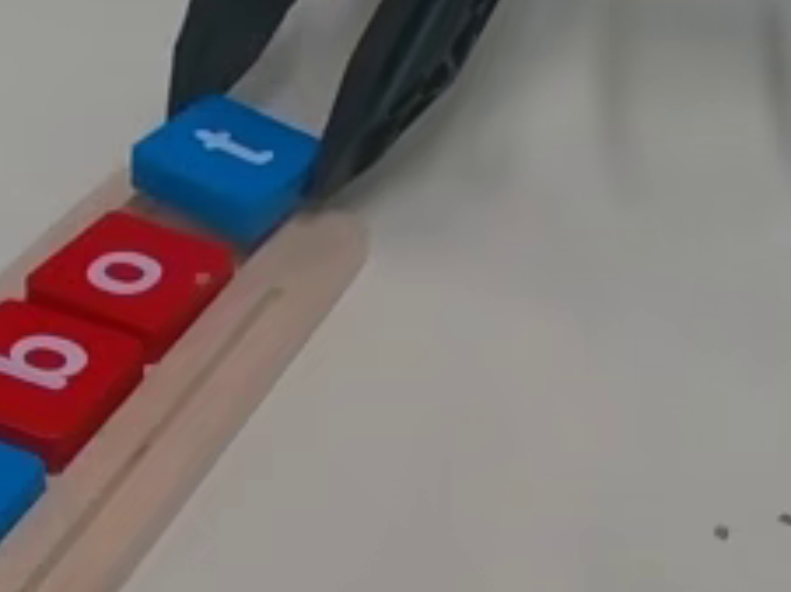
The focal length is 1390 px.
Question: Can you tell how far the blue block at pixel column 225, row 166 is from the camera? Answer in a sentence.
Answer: From the lens, the blue block at pixel column 225, row 166 is about 29.0 centimeters away.

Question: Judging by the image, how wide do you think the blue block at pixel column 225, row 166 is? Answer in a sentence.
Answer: Side to side, the width of the blue block at pixel column 225, row 166 is about 3.4 centimeters.

